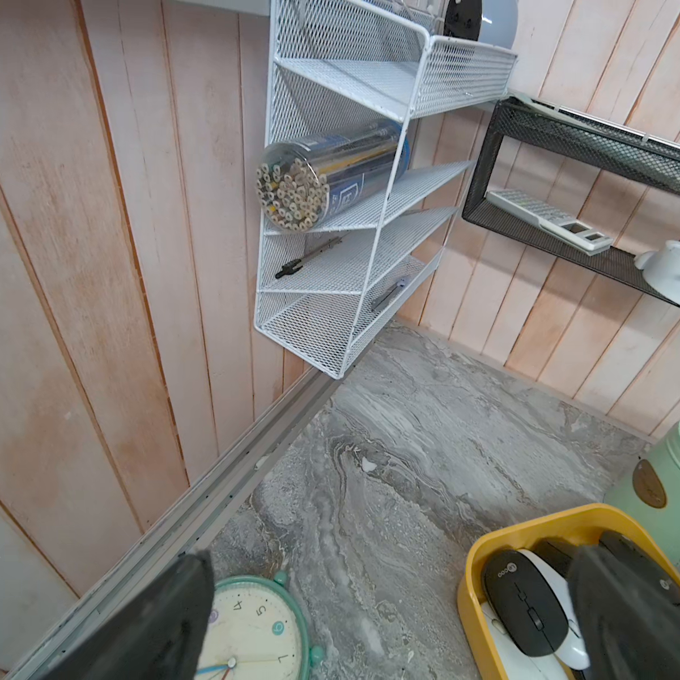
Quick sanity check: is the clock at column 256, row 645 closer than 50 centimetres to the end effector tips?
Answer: yep
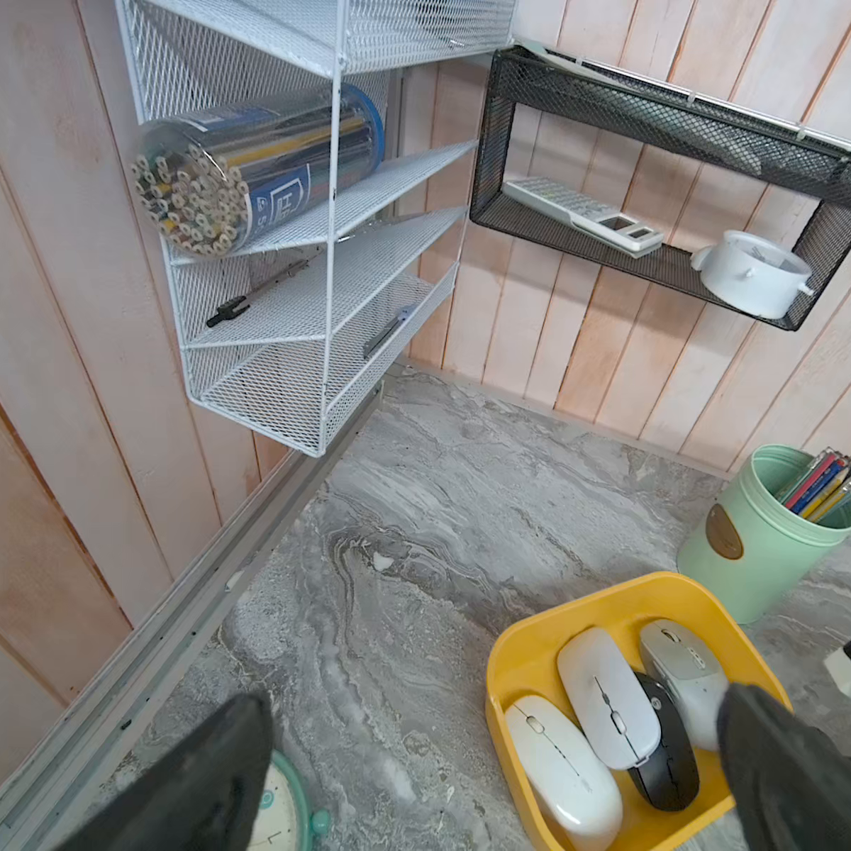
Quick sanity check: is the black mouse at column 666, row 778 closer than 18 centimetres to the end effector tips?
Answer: nope
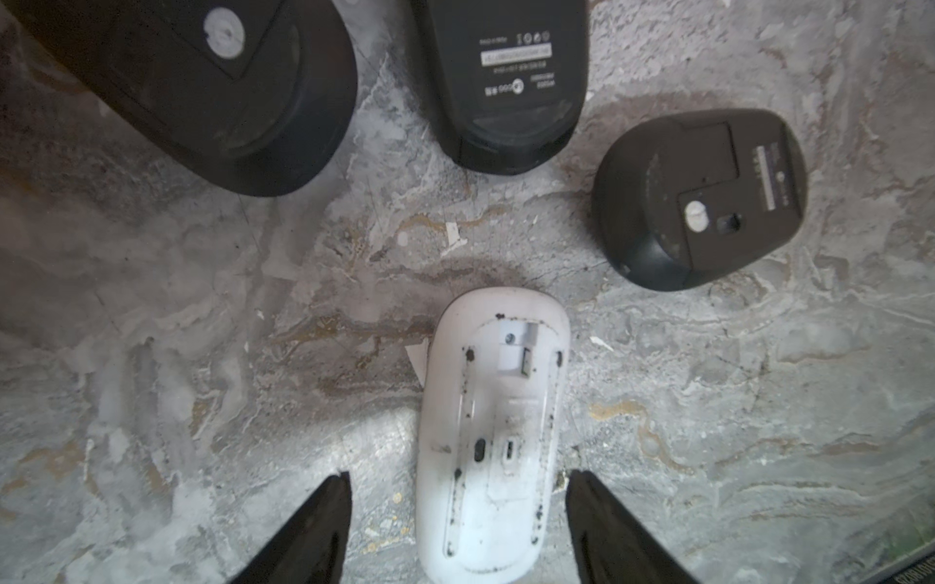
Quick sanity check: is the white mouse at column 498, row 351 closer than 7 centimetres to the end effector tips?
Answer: yep
